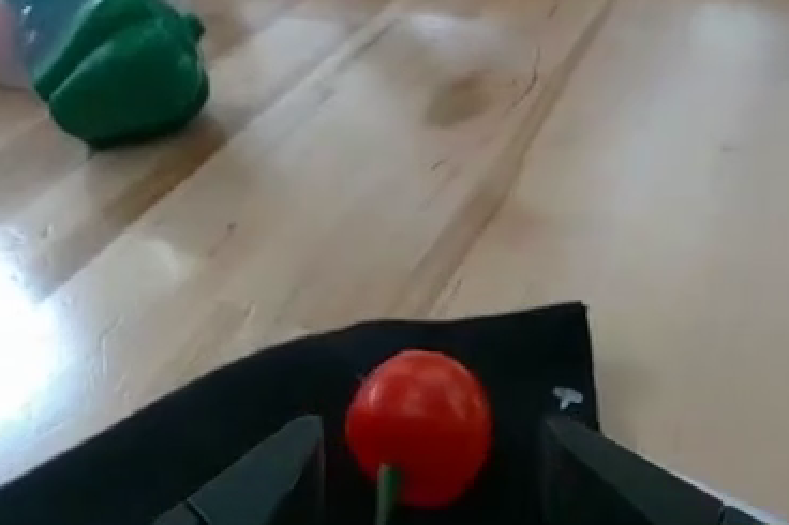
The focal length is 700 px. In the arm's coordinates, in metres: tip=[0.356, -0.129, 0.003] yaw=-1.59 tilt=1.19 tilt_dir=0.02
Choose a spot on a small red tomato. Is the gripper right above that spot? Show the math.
Small red tomato: pixel (421, 403)
Where the gripper would land: (444, 454)
Error right in the picture ≈ -0.003 m
Error up in the picture ≈ 0.005 m
Picture right, in the arm's axes = (cos(yaw), sin(yaw)) = (cos(-1.59), sin(-1.59)) = (-0.019, -1.000)
Picture up, in the arm's axes = (-sin(yaw), cos(yaw)) = (1.000, -0.019)
Move = error right · picture right + error up · picture up = -0.003 · (-0.019, -1.000) + 0.005 · (1.000, -0.019) = (0.005, 0.003) m
Goal = tip + move = (0.356, -0.129) + (0.005, 0.003) = (0.361, -0.126) m
Length of the move = √(0.005² + 0.003²) = 0.006 m
Lined up (within 0.02 m)? 0.006 < 0.02, so yes
